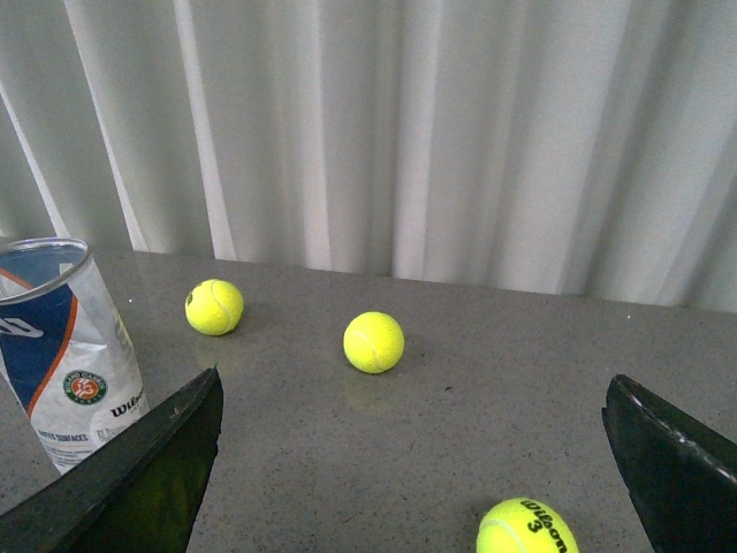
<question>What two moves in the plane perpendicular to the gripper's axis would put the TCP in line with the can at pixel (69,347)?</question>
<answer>7.9 inches to the left / 4.4 inches down.</answer>
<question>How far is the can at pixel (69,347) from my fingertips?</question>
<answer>10.9 inches.</answer>
